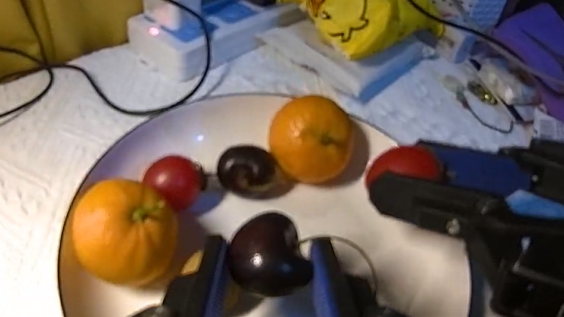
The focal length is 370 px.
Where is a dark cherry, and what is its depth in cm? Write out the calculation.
Pixel: (267, 261)
Edges: (250, 220), (281, 296)
Size in pixels = sqrt((281 - 250)**2 + (296 - 220)**2) = 82 px
Actual size ~ 2.6 cm
Depth = focal length * actual size / size in pixels = 370 * 2.6 / 82 = 11.7 cm
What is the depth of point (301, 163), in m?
0.174
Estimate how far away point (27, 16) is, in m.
0.219
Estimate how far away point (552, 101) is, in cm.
25.8
